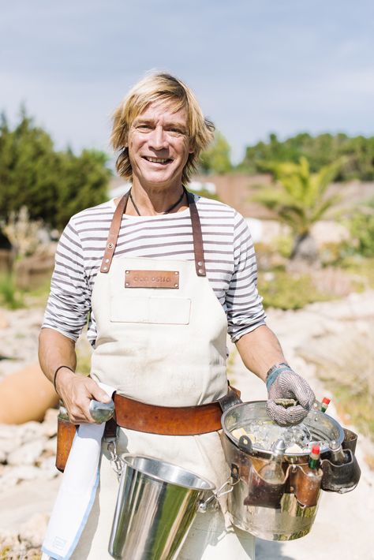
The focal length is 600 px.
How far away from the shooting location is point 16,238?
14.3 metres

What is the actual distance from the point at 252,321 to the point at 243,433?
41 centimetres

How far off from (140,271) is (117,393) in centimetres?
38

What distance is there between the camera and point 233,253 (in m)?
1.95

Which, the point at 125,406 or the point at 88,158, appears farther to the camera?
the point at 88,158

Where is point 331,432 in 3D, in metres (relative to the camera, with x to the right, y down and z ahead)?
(0.44, 0.46, 1.83)

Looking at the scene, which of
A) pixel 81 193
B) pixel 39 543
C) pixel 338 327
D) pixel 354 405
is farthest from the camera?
pixel 81 193

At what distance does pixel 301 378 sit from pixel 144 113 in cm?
97

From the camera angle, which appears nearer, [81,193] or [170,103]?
[170,103]

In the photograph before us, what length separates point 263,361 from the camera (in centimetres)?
196

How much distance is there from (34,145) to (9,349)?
30.0 feet

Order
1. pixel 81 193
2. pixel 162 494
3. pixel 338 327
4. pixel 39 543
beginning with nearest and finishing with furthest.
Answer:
1. pixel 162 494
2. pixel 39 543
3. pixel 338 327
4. pixel 81 193

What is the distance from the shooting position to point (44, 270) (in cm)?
1227

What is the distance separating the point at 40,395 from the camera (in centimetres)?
497

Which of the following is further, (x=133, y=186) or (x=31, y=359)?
(x=31, y=359)

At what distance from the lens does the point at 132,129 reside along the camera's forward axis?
200cm

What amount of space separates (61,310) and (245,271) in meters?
0.62

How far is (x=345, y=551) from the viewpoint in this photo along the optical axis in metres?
3.29

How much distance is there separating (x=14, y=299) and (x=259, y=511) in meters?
9.16

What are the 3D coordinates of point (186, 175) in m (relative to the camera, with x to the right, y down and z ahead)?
(0.00, -0.40, 2.29)

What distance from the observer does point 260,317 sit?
2.06m

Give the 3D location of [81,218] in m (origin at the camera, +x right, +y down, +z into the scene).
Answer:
(-0.34, -0.20, 1.97)

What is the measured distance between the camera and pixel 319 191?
15.3 m
